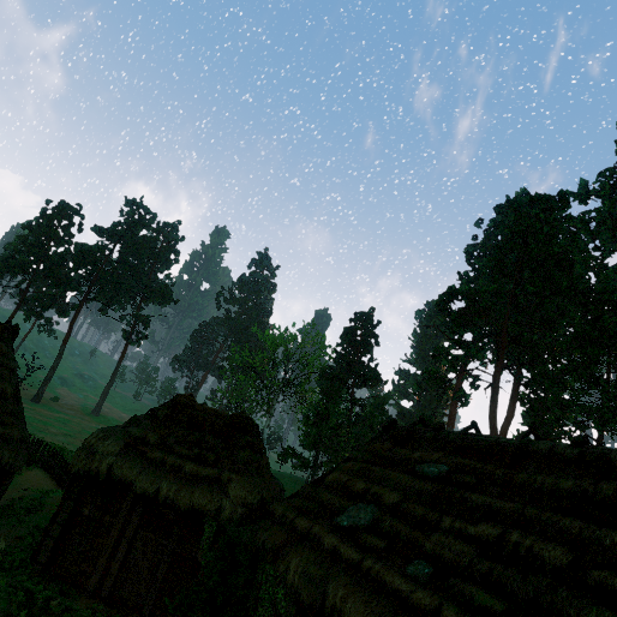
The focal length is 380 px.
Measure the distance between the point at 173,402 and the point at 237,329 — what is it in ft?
203

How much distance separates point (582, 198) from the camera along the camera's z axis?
55.8m

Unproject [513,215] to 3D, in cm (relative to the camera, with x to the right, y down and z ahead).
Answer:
(2092, -946, 4169)

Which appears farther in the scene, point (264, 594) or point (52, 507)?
point (52, 507)

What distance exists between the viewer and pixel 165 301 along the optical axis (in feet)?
207

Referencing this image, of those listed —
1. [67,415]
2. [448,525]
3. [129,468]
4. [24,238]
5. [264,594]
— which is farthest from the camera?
[24,238]

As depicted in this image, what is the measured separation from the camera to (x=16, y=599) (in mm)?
9319

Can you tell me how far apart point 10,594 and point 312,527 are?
27.7ft

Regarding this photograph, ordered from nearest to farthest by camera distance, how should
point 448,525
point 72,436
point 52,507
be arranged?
1. point 448,525
2. point 52,507
3. point 72,436

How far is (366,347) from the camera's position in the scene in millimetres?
50446

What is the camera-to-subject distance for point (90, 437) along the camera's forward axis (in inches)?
485

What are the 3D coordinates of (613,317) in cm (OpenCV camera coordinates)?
(2329, 81, 3114)

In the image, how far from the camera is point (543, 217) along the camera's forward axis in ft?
127

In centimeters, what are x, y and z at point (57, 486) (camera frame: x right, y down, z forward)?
(-1361, 964, 1943)

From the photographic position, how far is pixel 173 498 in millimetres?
11880

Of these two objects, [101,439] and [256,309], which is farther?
[256,309]

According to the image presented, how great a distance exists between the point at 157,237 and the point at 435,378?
54792 millimetres

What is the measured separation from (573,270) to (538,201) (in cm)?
963

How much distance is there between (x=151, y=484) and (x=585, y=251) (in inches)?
2264

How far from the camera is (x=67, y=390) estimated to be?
72462 mm

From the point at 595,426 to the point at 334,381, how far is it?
1080 inches

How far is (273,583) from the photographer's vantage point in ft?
30.6

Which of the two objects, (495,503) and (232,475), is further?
(232,475)
